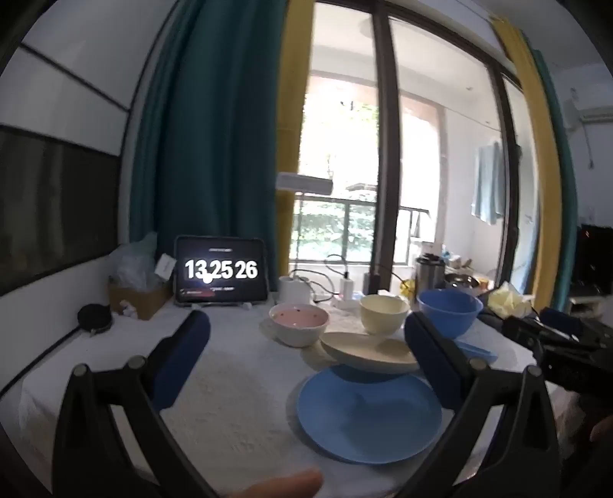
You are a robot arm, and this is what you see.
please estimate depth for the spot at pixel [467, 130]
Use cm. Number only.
208.5
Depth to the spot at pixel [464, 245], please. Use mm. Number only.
2329
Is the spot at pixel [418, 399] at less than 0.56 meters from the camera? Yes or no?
Yes
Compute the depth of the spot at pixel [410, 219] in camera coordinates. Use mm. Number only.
2386
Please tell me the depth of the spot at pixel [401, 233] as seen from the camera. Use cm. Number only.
241.3
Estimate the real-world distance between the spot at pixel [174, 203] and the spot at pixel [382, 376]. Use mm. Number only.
645
